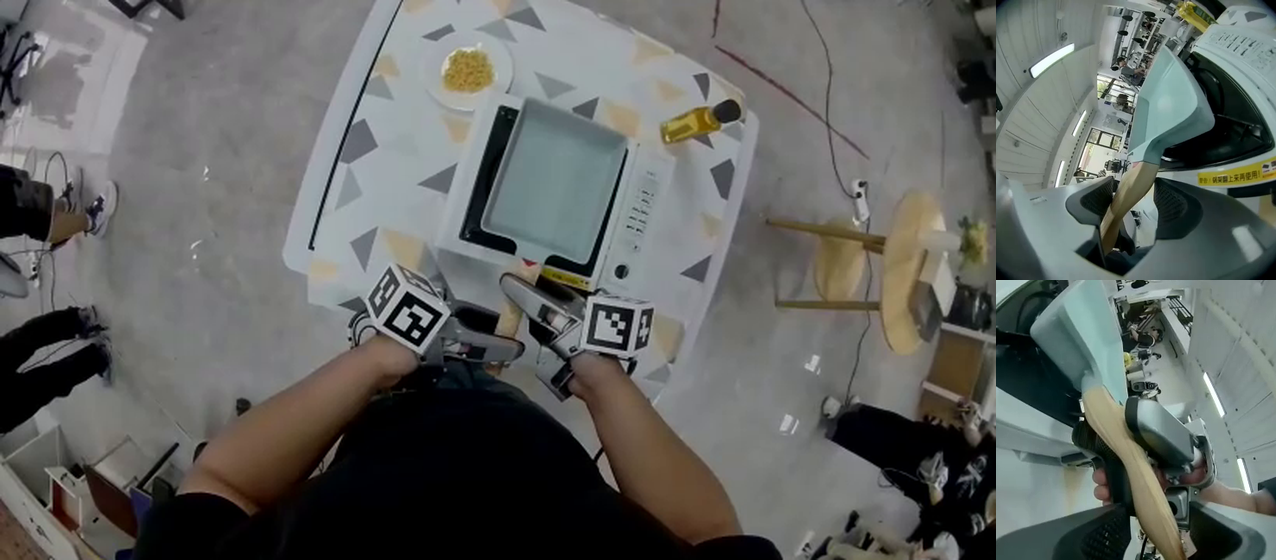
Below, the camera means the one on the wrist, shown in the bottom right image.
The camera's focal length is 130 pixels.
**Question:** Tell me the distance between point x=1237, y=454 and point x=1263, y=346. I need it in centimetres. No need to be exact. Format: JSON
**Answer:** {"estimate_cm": 252}

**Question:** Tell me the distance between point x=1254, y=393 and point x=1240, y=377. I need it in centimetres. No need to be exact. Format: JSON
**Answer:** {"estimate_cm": 50}

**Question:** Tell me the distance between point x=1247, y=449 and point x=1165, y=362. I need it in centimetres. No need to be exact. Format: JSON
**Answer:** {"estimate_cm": 412}

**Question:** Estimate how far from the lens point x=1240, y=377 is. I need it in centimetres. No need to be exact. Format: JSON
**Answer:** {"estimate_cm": 213}

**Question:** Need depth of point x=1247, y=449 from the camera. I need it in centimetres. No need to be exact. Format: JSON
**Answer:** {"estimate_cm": 219}

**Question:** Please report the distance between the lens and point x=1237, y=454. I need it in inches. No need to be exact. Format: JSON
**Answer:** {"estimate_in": 103}

